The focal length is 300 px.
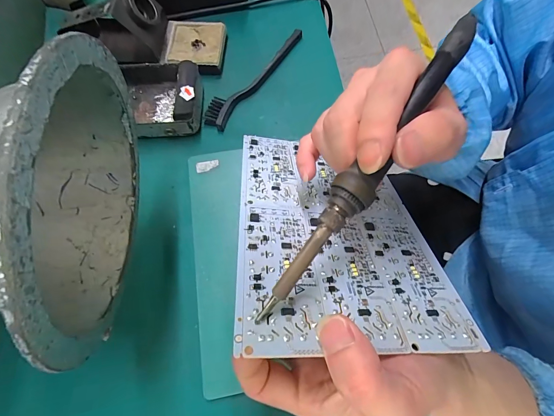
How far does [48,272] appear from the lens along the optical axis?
211mm

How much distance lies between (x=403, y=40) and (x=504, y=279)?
4.320ft

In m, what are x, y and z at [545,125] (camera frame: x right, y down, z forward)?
(0.255, -0.078, 0.263)

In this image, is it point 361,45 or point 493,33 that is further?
point 361,45

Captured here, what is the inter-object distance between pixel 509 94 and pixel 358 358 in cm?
32.1

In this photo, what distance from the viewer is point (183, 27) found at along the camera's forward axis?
1.222 ft

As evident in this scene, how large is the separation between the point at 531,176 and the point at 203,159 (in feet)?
1.012

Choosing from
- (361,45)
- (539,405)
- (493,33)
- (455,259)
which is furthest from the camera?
(361,45)

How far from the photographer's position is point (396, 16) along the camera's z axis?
1.401 metres

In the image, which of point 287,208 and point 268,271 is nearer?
point 268,271

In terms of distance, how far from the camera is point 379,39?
1.247 meters

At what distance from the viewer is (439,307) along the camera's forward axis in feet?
0.557

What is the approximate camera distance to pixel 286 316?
0.496 feet

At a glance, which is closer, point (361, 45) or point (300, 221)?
point (300, 221)

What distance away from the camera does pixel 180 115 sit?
0.990 feet

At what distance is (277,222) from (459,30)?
0.156 m

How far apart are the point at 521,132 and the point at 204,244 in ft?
1.177

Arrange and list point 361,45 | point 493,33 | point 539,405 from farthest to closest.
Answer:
1. point 361,45
2. point 493,33
3. point 539,405

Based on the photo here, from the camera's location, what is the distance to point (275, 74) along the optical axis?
358 mm

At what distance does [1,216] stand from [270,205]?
0.142 meters

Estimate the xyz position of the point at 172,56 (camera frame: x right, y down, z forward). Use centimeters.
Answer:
(-11.9, -17.4, 35.1)

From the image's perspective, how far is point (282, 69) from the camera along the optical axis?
0.364 m

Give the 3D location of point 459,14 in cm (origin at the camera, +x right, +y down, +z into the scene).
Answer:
(89.2, -94.1, 137.6)
